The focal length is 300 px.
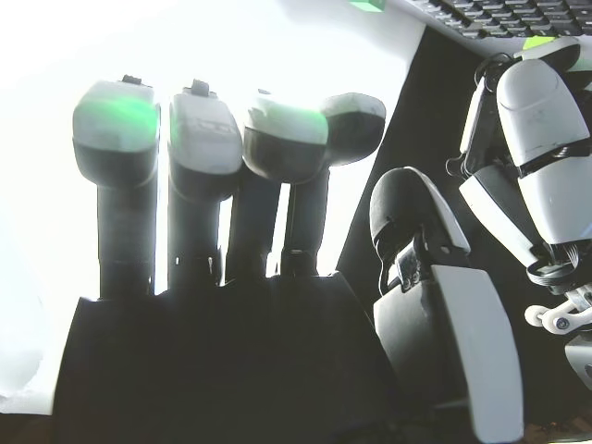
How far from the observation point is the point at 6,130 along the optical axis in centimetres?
26.7
